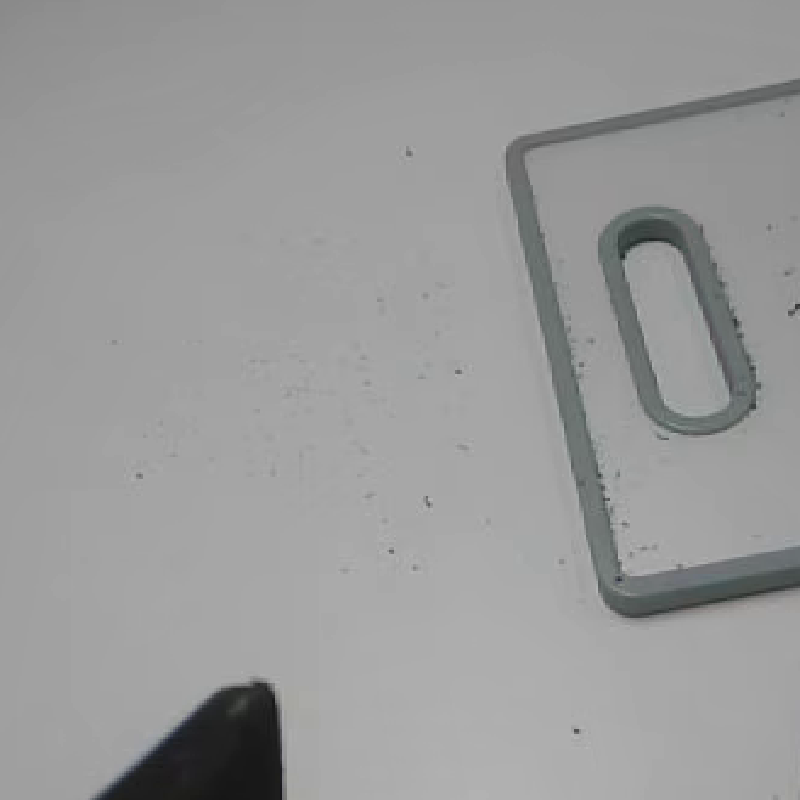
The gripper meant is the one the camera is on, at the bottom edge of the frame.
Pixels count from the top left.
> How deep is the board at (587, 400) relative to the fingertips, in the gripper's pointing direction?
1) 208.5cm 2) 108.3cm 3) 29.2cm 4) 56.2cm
3)
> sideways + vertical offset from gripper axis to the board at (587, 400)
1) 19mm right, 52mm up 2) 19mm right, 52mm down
2)
